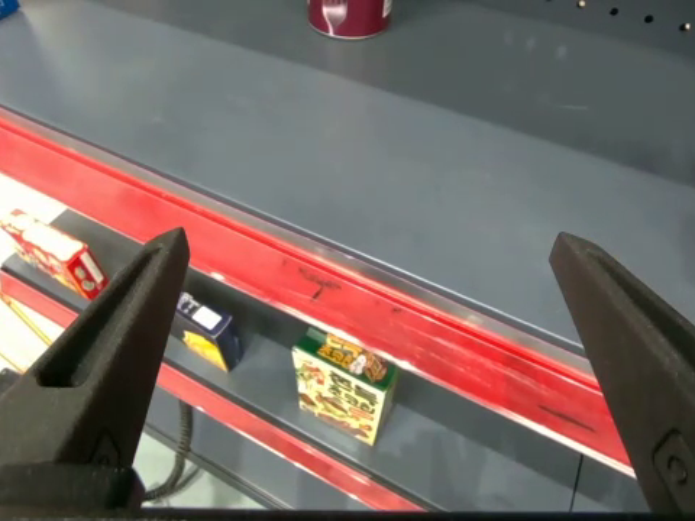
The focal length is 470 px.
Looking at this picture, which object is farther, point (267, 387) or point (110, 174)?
point (267, 387)

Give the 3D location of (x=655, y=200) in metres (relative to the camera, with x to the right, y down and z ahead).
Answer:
(0.178, -0.035, 0.275)

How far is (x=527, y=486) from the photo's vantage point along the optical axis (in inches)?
21.79

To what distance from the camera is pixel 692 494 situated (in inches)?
2.98

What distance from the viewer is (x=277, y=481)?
896 mm

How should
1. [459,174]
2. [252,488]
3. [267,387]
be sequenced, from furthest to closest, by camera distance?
[252,488], [267,387], [459,174]

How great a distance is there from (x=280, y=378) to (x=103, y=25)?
1.442 ft

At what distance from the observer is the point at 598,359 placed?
0.102m

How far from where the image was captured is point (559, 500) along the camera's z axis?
549mm

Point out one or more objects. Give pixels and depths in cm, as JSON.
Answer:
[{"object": "red-and-white box", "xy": [52, 253], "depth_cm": 63.0}, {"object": "shelf", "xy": [458, 159], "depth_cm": 28.9}, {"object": "green-and-yellow box", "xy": [345, 384], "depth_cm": 49.2}, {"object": "dark blue box", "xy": [209, 330], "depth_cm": 55.9}]

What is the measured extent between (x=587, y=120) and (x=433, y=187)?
0.410 feet

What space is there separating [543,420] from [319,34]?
0.311m

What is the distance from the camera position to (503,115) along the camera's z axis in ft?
1.032

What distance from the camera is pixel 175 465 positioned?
94.5 centimetres

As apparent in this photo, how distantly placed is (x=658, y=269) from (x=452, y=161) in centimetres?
12.4

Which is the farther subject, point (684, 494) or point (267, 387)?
point (267, 387)

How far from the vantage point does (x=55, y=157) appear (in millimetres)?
299

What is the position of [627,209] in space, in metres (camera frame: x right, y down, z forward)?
(0.159, -0.029, 0.270)
